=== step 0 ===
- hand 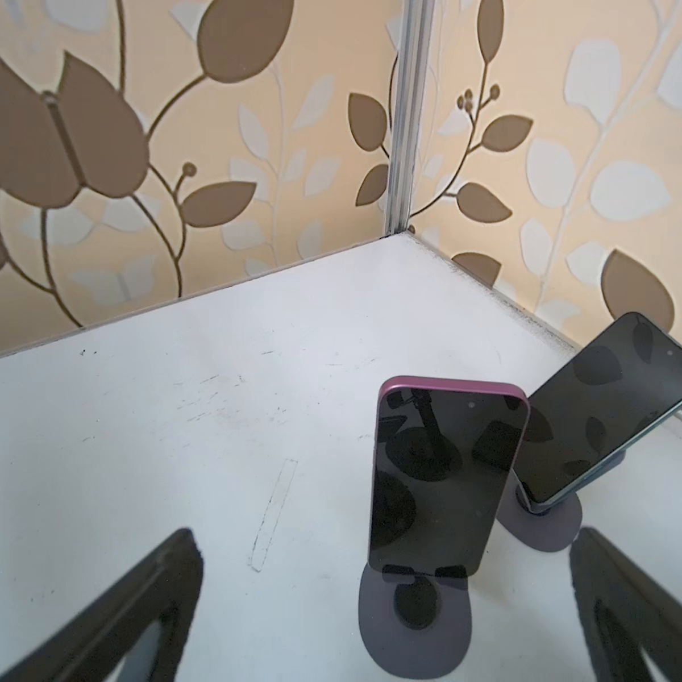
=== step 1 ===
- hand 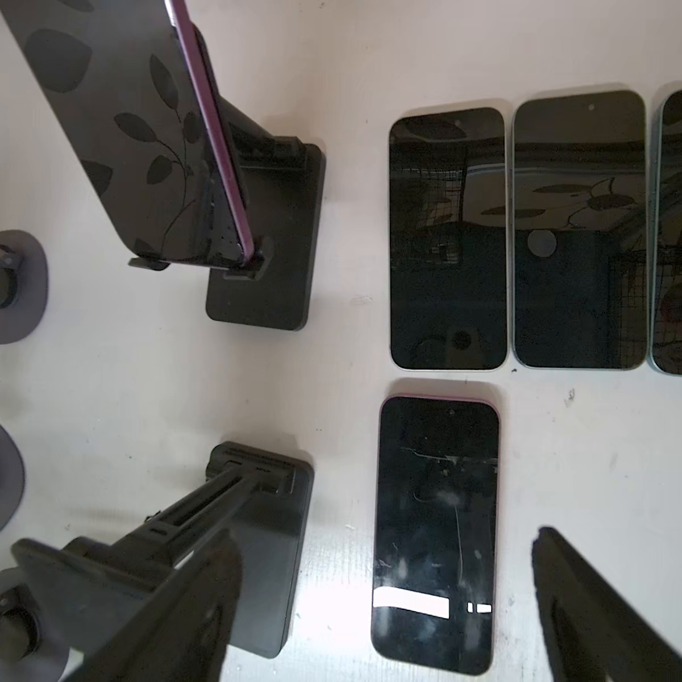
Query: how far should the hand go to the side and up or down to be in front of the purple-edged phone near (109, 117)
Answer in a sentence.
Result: Lining up the fingers on the purple-edged phone near (109, 117) means moving them 109 mm left and 90 mm up.
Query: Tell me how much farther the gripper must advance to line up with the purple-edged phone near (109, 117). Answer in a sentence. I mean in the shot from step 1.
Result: The forward distance from the fingertips along the tool axis to the purple-edged phone near (109, 117) is 113 mm.
